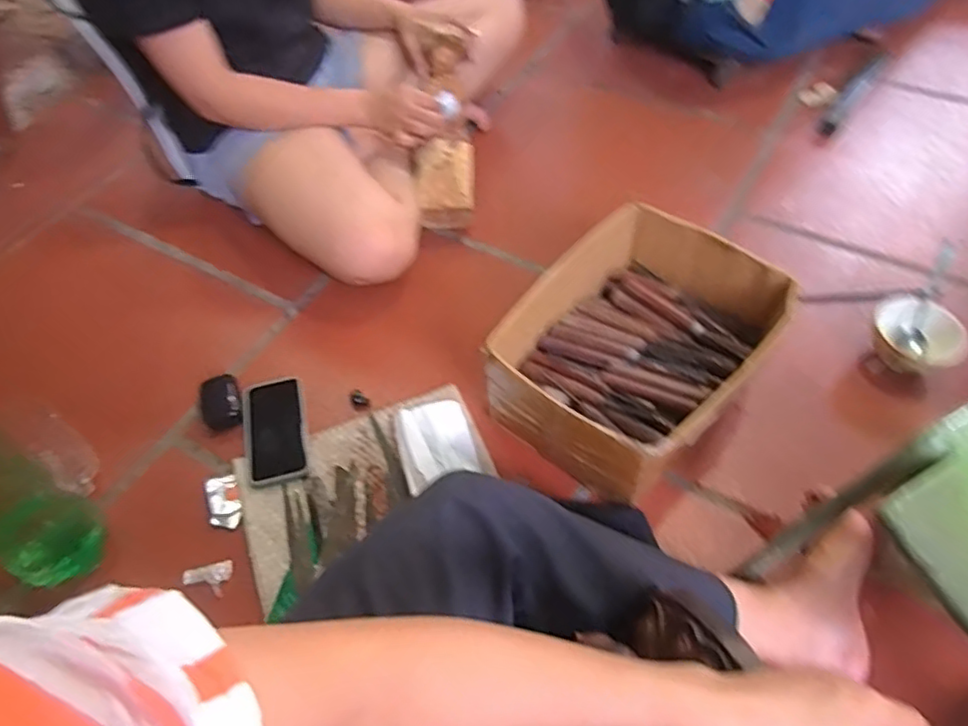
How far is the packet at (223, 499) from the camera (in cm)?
77.5
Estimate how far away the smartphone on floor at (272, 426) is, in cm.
83.4
